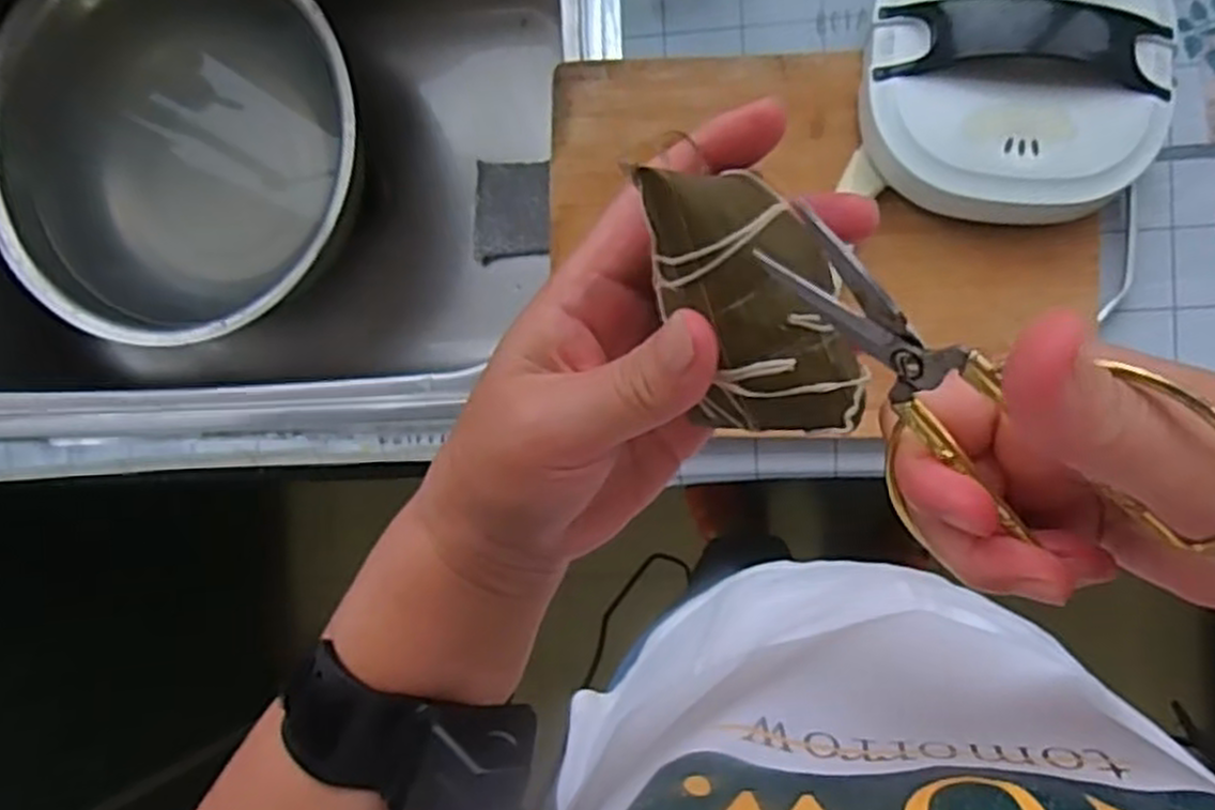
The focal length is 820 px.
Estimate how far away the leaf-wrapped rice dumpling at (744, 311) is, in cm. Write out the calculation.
Endpoints: (726, 170), (804, 433)
True size: about 7.5 cm
Size in the image = sqrt((804 - 726)^2 + (433 - 170)^2) = 274 px
Depth = focal length * true size / size in the image = 820 * 7.5 / 274 = 22.4 cm
